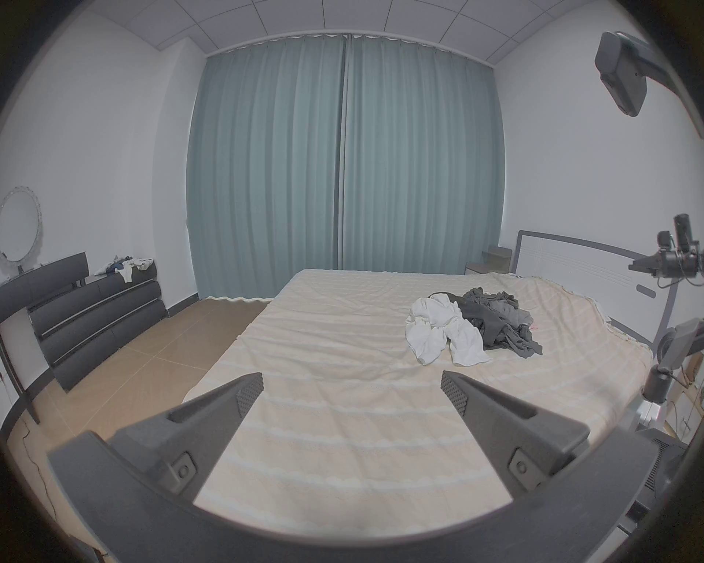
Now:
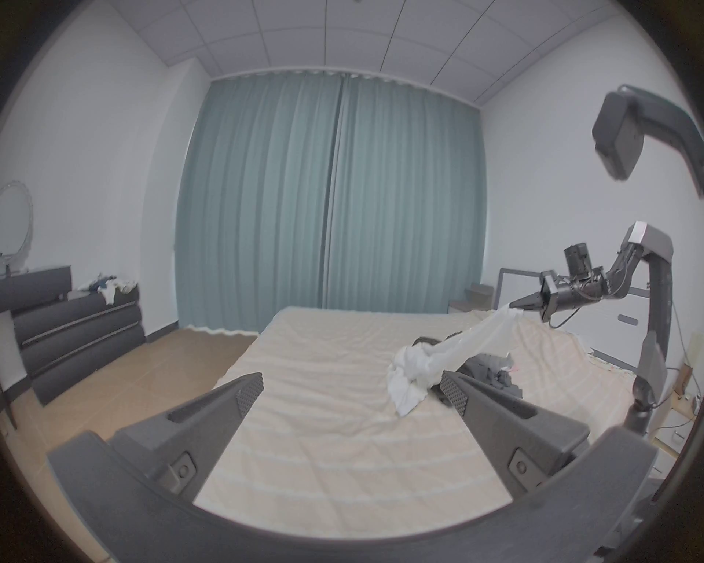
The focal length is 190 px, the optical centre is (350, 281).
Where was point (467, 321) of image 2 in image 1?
[485, 282]
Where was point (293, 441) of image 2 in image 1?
[312, 386]
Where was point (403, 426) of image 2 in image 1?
[423, 373]
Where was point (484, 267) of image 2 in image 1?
[502, 229]
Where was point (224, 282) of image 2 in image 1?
[240, 251]
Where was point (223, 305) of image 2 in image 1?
[240, 274]
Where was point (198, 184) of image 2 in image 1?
[205, 158]
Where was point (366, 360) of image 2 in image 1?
[384, 313]
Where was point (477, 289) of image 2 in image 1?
[494, 252]
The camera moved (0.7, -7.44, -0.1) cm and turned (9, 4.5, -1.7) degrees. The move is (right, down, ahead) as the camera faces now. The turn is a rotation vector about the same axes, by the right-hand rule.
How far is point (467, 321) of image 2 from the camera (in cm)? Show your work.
In image 1: (485, 282)
Lens distortion: too large to triangulate
Depth by eye ≈ 130.4 cm
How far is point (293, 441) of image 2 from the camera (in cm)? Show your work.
In image 1: (312, 386)
Lens distortion: too large to triangulate
Depth by eye ≈ 35.1 cm
